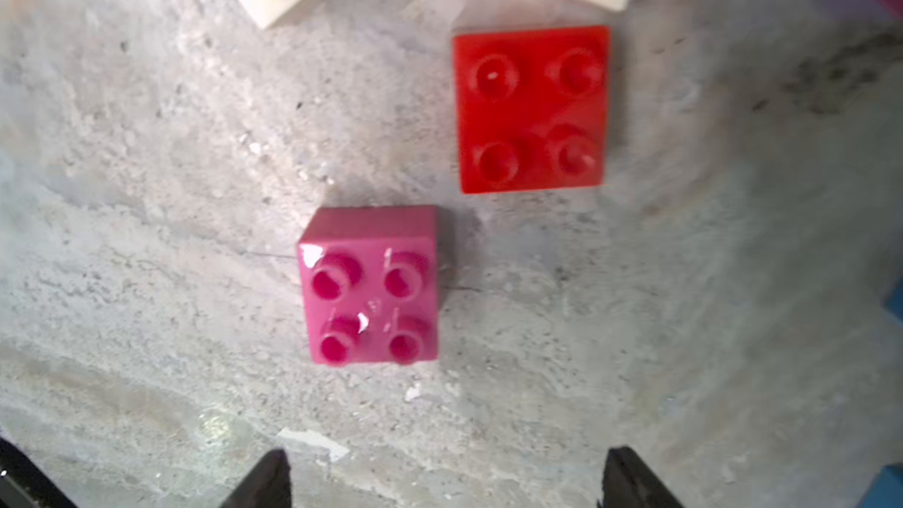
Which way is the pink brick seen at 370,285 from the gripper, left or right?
left
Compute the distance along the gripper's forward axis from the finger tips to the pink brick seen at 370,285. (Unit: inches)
1.2
